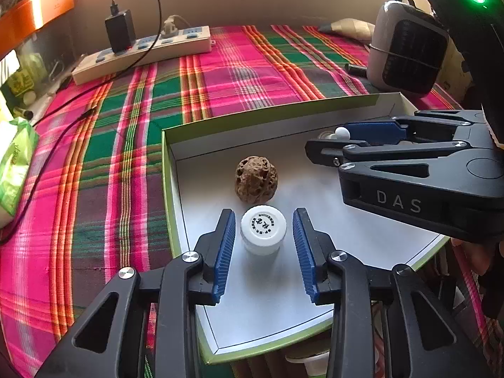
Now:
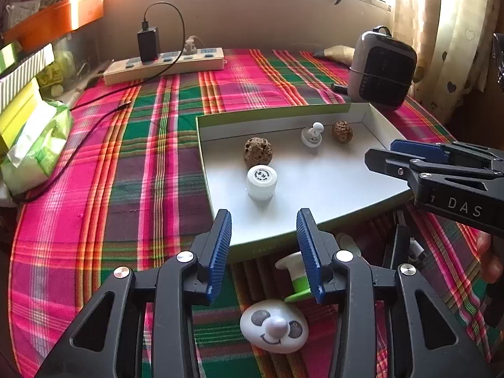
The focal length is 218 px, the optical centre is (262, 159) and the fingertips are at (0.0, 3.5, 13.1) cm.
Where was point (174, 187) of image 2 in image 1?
[142, 236]
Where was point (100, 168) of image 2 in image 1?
[60, 204]
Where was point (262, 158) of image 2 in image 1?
[262, 192]
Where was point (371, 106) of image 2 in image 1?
[402, 96]
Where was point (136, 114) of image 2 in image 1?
[101, 122]
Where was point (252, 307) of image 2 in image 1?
out of view
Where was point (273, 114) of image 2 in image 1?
[276, 115]
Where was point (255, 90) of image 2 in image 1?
[251, 76]
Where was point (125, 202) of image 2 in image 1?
[88, 255]
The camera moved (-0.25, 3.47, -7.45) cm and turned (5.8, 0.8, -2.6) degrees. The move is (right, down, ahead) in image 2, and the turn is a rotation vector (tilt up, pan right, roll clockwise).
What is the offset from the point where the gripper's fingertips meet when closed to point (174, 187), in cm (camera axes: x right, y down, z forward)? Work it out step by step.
Same point in image 1: (142, 236)
Lens distortion: too large to triangulate
Depth ≈ 19.4 cm
Right of the camera ≈ -8.4 cm
Down from the camera ≈ 2.7 cm
From the fingertips = (right, down, depth) - fingertips = (-8.4, 2.7, 19.4) - (0.0, 3.5, 13.1) = (-8.4, -0.8, 6.3) cm
Would the fingertips close on that exact spot? no
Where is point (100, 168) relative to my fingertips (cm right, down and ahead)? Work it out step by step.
Same point in image 1: (60, 204)
Lens distortion: too large to triangulate
Depth ≈ 19.8 cm
Right of the camera ≈ -18.6 cm
Down from the camera ≈ 1.0 cm
From the fingertips = (right, down, depth) - fingertips = (-18.6, 1.0, 19.8) - (0.0, 3.5, 13.1) = (-18.6, -2.5, 6.7) cm
Would the fingertips close on that exact spot? no
